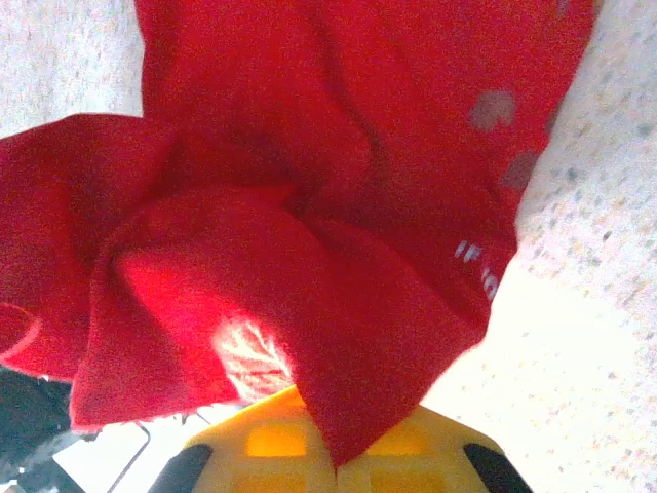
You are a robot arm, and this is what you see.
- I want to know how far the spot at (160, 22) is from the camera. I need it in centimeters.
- 22.2 cm.
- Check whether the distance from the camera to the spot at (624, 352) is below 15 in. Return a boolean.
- True
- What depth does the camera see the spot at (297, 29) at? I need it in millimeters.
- 183 mm.
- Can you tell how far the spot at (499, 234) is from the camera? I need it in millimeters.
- 176 mm.
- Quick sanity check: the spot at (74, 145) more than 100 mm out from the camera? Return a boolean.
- True
